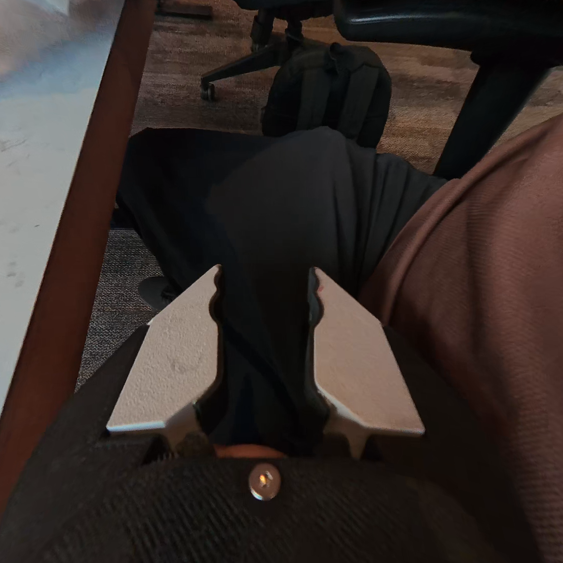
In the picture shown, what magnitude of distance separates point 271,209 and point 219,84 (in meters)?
1.245

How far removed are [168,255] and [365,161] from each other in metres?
0.187

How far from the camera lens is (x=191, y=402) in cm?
6.5

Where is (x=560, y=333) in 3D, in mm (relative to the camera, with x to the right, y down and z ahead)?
(93, 18, 94)

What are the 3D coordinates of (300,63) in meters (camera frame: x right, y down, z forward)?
(0.038, -0.455, 0.588)

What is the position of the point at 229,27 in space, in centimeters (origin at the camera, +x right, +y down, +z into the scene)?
(-25.1, -120.9, 133.1)

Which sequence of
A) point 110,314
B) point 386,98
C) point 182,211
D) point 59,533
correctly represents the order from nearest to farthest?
1. point 59,533
2. point 182,211
3. point 386,98
4. point 110,314

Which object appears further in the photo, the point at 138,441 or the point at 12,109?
the point at 12,109

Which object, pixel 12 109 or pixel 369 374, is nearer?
pixel 369 374

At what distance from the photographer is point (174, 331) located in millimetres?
87

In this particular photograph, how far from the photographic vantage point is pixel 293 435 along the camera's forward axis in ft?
0.562

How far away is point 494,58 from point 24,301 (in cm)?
34.4

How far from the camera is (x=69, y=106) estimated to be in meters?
0.122

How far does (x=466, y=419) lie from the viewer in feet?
0.214

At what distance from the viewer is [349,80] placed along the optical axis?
59.7 centimetres

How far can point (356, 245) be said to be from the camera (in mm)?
214

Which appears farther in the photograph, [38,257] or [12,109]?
[12,109]

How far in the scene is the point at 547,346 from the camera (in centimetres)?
9.5

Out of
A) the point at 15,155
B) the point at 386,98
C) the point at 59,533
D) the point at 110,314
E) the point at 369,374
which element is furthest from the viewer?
the point at 110,314

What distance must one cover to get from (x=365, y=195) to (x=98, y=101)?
18.7 cm

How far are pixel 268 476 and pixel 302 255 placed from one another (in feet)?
0.541

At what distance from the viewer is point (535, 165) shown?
13.0cm

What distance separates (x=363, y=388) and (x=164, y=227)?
0.198m
